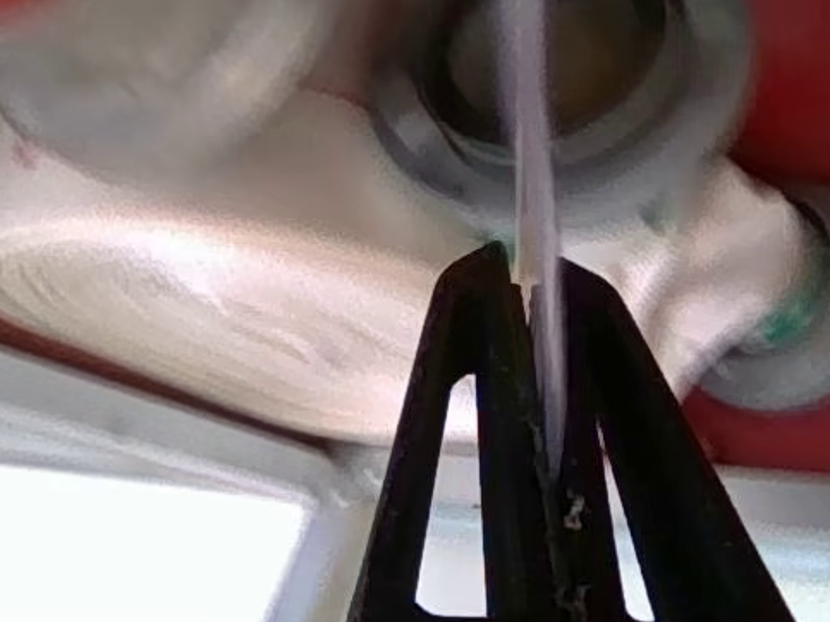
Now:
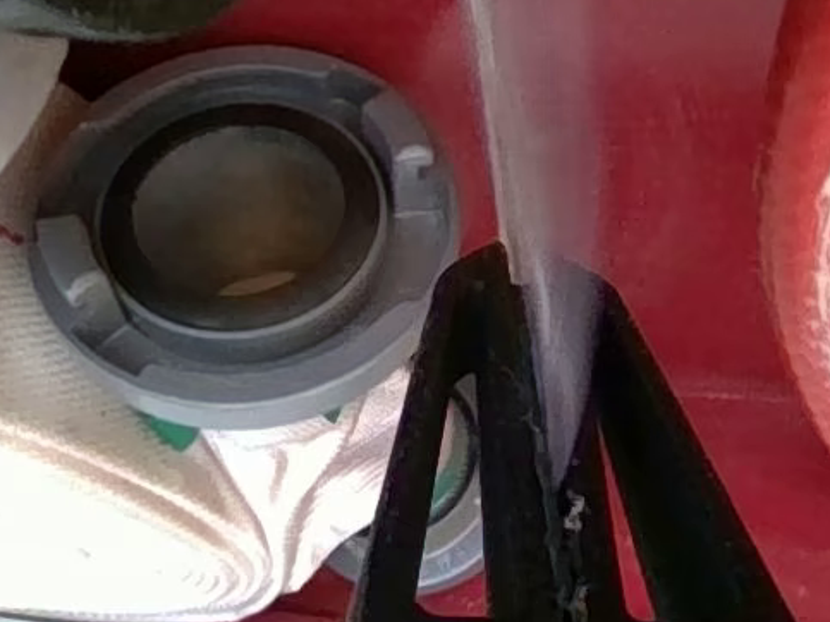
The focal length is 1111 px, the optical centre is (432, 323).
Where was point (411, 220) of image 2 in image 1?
[703, 26]
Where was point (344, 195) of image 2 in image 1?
[637, 17]
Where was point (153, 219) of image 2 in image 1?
[470, 66]
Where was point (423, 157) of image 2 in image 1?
out of view
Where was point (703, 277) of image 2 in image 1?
out of view
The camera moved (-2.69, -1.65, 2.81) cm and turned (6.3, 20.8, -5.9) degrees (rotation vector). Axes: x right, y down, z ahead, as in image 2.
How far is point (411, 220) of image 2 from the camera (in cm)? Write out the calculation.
Match in image 1: (703, 26)
Lens distortion: small
Corrected for the turn = (703, 26) rotated by (-6.3, -20.8, 5.9) degrees = (314, 168)
Parallax in x = 314 - 411 = -97 px
Pixels from centre = 314 - 432 = -118 px
Depth = (focal length * move right - pixels from centre * move ahead) / parallax = (1111 * (-2.69) - (-118) * 2.81) / (-97) = (-2988.59 - (-331.58)) / (-97) = -2657.01 / (-97) = 27.4 cm
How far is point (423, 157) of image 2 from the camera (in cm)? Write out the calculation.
Match in image 1: out of view, so can't triangulate
Depth ≈ 27.8 cm
